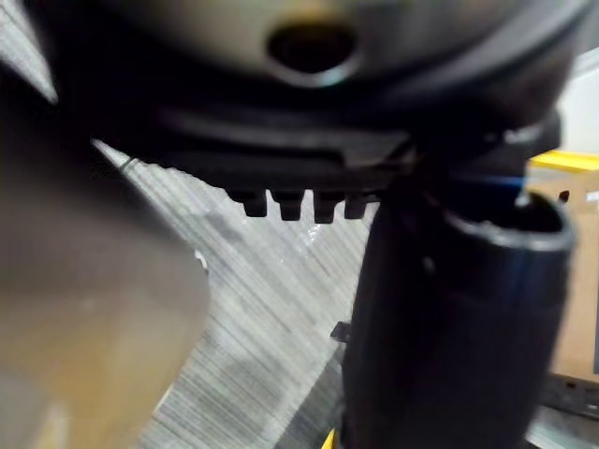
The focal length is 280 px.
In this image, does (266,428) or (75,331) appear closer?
(75,331)

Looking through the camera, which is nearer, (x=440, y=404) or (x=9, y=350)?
(x=440, y=404)

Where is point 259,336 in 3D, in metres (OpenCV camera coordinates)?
(-0.134, 0.247, 0.722)

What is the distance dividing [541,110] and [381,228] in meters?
0.034

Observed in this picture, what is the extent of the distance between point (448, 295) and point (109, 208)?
4.05 inches

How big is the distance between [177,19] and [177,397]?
2.392ft

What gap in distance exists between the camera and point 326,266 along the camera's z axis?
2.832 feet

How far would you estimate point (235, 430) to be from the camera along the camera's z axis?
0.674m

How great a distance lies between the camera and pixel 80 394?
91mm

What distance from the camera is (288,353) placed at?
769mm

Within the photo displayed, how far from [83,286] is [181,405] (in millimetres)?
663

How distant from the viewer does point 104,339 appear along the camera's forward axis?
0.094 meters

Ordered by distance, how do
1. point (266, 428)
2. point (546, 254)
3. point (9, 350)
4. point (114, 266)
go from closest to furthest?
point (546, 254) < point (9, 350) < point (114, 266) < point (266, 428)

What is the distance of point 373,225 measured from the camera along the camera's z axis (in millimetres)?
63

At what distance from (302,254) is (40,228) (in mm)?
748

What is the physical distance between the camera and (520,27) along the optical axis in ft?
0.122

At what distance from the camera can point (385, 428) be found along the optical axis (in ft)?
0.179

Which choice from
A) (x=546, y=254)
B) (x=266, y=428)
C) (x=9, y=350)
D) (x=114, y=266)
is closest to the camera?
(x=546, y=254)

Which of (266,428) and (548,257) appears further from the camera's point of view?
(266,428)

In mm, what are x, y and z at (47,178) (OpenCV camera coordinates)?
(-68, -16, 71)

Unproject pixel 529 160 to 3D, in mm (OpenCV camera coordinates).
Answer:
(41, -15, 52)

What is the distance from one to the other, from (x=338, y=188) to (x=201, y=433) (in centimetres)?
76.1

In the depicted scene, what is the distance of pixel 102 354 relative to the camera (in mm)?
95
